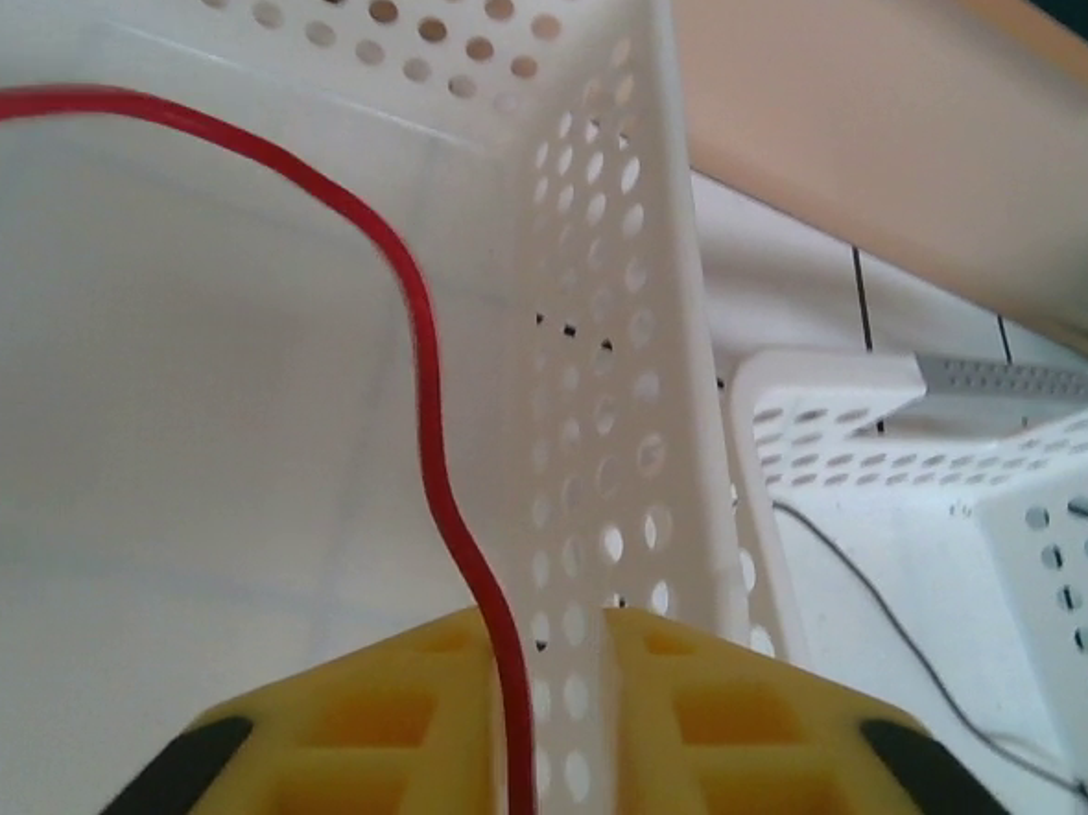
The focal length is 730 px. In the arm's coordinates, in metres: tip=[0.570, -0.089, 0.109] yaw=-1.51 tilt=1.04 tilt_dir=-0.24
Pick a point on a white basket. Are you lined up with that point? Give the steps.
White basket: pixel (192, 515)
Spot straight below the gripper: (365, 700)
Gap right in the image ≈ -0.045 m
Gap up in the image ≈ 0.037 m
Image right, in the arm's axes = (cos(yaw), sin(yaw)) = (cos(-1.51), sin(-1.51)) = (0.061, -0.998)
Image up, in the arm's axes = (-sin(yaw), cos(yaw)) = (0.998, 0.061)
Move = gap right × image right + gap up × image up = -0.045 × (0.061, -0.998) + 0.037 × (0.998, 0.061) = (0.034, 0.047) m
Goal = tip + move = (0.570, -0.089) + (0.034, 0.047) = (0.604, -0.042) m
Length of the move = √(0.034² + 0.047²) = 0.058 m
Lined up (within 0.02 m)? 0.058 ≥ 0.02, so no
